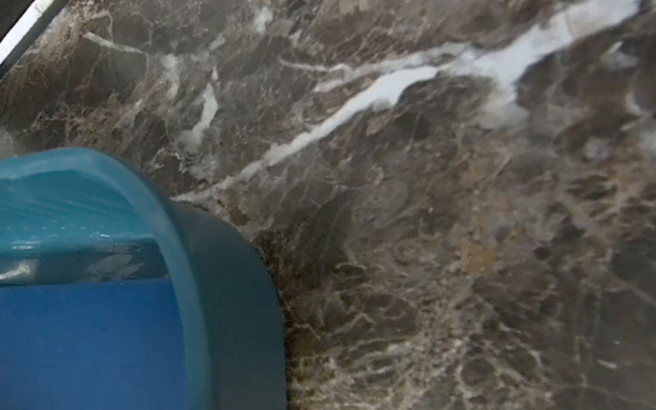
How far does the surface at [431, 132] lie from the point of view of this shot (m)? Roughly 0.145 m from the viewpoint.
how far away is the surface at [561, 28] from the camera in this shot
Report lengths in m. Around 0.138 m.
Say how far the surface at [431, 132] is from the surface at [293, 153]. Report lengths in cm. About 4.3 cm, straight-line.
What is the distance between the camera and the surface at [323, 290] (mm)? About 150 mm.
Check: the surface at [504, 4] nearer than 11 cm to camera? Nope
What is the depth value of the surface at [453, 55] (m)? Roughly 0.145 m.
